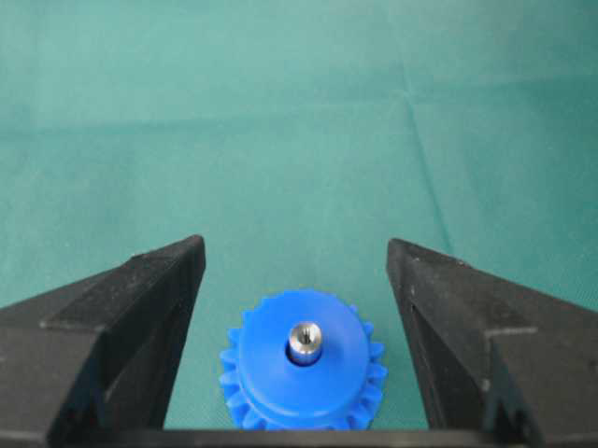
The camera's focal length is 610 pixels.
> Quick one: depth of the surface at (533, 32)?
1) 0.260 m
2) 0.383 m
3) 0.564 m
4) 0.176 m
2
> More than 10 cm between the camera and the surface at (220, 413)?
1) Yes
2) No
1
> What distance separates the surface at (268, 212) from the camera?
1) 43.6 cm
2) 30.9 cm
2
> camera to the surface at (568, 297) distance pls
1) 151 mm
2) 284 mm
2
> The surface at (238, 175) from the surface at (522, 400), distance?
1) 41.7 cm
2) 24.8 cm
2
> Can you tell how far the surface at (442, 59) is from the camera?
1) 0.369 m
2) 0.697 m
1
